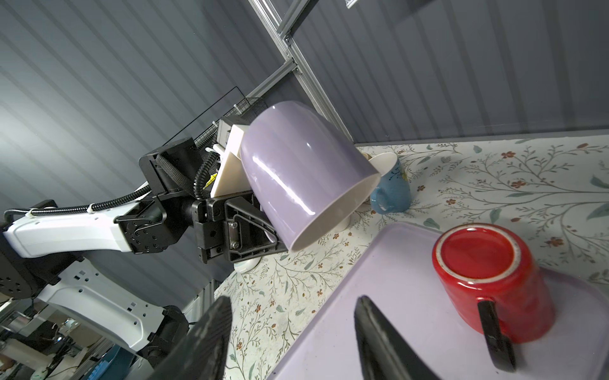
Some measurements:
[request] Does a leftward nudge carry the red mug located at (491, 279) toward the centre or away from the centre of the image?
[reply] toward the centre
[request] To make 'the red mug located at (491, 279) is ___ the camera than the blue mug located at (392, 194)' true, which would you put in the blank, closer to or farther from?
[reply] closer to
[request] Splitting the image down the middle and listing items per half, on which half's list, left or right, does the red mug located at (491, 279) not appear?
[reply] left
